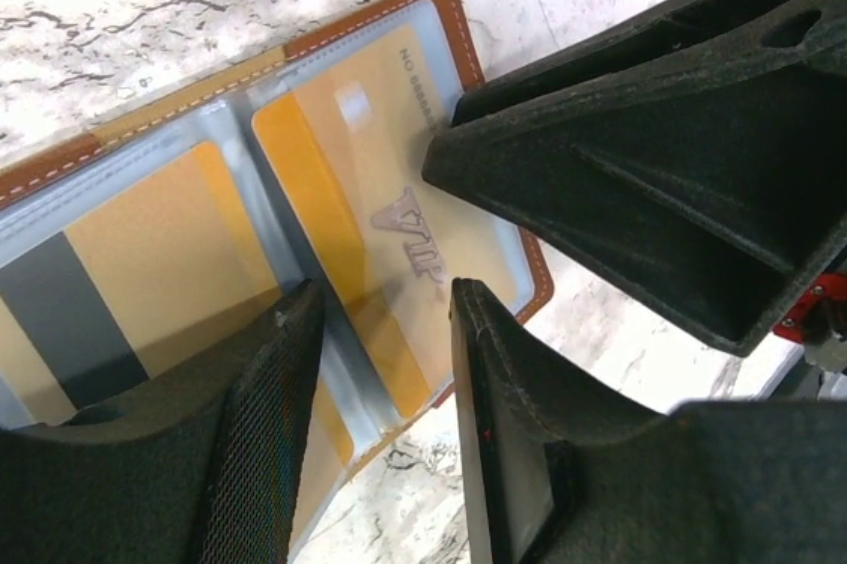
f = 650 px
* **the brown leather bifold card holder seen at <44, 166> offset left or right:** 0.06 m left
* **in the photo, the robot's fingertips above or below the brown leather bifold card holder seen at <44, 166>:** below
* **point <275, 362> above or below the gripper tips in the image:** below
